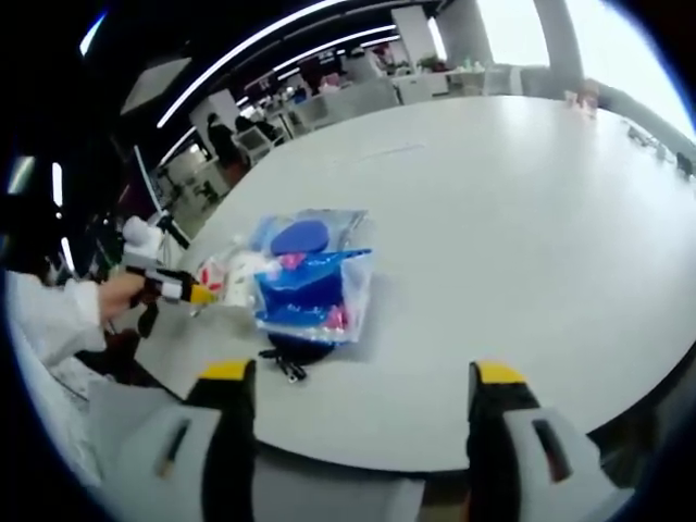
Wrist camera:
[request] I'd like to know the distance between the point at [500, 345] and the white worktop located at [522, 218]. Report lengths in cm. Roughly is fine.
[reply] It comes to 18 cm.
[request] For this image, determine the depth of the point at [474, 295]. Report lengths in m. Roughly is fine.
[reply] Roughly 0.20 m from the viewpoint.
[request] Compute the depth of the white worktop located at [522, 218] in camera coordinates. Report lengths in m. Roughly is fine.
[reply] The camera is 0.24 m from the white worktop located at [522, 218].
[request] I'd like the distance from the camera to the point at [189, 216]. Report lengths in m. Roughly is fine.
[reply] The camera is 4.16 m from the point at [189, 216].
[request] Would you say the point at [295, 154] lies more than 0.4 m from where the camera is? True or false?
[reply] True.
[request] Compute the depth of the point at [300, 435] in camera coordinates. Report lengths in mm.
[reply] Close to 165 mm.
